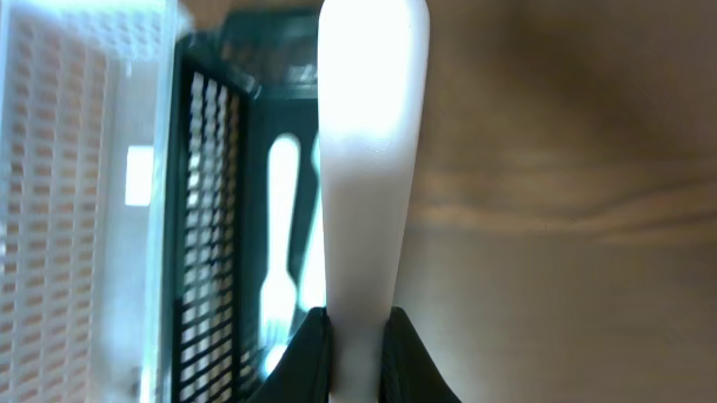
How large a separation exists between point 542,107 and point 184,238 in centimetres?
26.6

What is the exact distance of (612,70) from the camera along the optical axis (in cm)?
27.5

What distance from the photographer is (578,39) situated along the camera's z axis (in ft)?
0.913

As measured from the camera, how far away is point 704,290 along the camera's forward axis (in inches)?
10.48

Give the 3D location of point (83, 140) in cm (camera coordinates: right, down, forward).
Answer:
(-21.5, -4.7, 29.3)

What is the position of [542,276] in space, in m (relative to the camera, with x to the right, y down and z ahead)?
(0.135, 0.055, 0.281)

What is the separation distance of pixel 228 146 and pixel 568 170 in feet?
0.829

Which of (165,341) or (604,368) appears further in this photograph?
(604,368)

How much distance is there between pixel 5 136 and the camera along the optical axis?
0.241 meters

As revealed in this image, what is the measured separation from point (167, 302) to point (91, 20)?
0.657ft

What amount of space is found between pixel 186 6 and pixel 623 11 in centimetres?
34.2

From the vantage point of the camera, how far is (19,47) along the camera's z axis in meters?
0.241

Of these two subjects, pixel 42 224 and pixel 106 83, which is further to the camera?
pixel 106 83

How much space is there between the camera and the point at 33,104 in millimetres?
253

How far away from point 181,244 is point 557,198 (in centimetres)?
26.2

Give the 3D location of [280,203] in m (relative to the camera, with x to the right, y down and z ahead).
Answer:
(-0.062, 0.001, 0.303)

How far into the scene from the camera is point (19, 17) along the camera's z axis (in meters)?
0.238

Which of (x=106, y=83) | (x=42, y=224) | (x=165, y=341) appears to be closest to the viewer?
(x=165, y=341)

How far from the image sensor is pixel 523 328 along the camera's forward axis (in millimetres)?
282

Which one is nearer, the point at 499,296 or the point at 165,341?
the point at 165,341

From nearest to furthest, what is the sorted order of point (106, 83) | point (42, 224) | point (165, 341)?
point (165, 341), point (42, 224), point (106, 83)

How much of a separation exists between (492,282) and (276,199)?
17.7 cm

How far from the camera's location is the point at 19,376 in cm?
26.2
